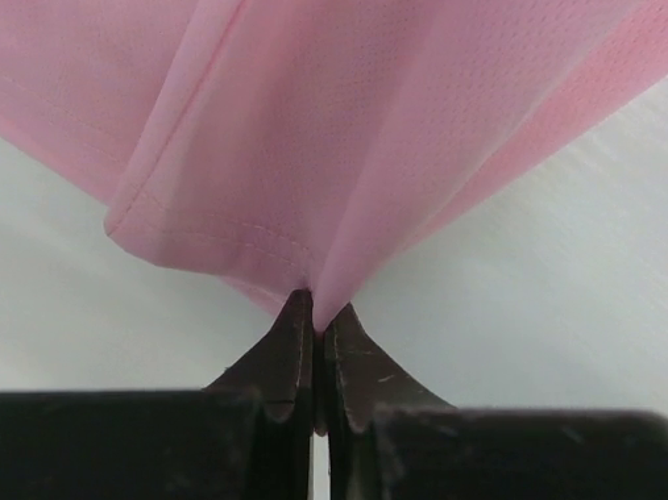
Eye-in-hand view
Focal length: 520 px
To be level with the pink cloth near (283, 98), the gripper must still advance 0.03 m.
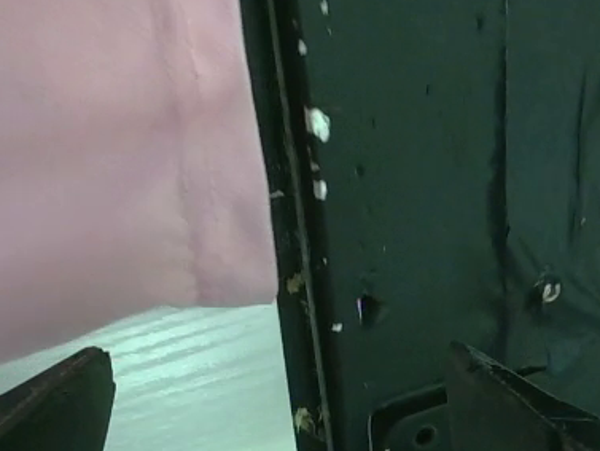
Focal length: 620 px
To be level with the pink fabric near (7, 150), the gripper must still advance 0.04 m.
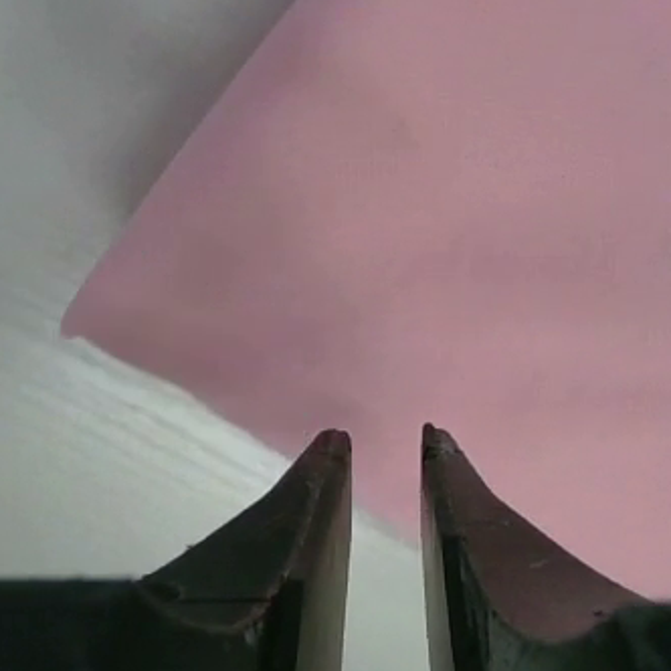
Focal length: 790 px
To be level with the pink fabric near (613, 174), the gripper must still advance 0.08 m.
